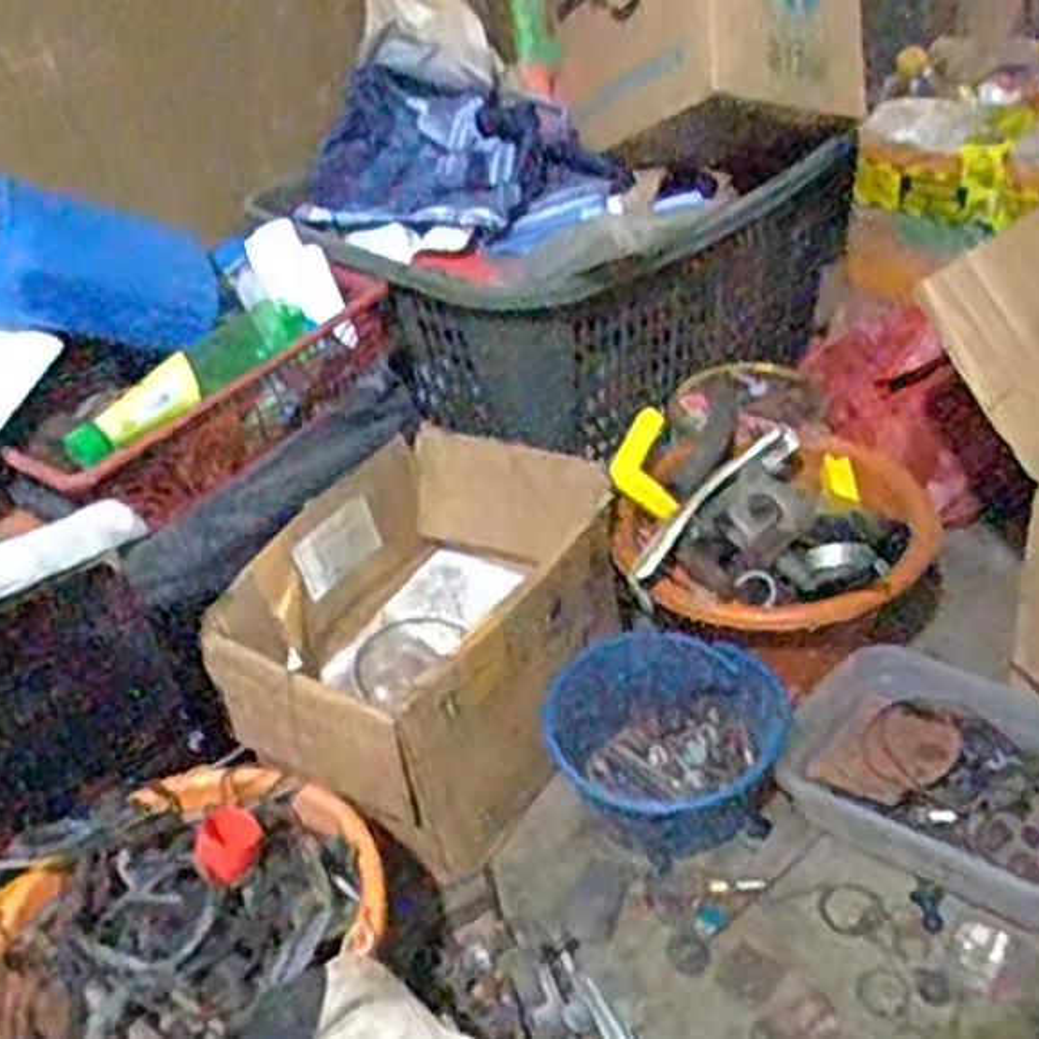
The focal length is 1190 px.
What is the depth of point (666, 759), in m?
0.90
